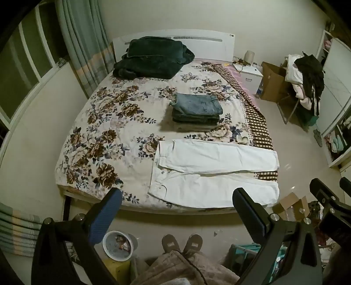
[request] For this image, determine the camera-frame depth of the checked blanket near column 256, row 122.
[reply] Roughly 93.5 centimeters.
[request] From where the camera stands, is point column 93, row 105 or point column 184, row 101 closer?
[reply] I'd say point column 184, row 101.
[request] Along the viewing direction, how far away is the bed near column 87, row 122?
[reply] About 98.1 centimeters from the camera.
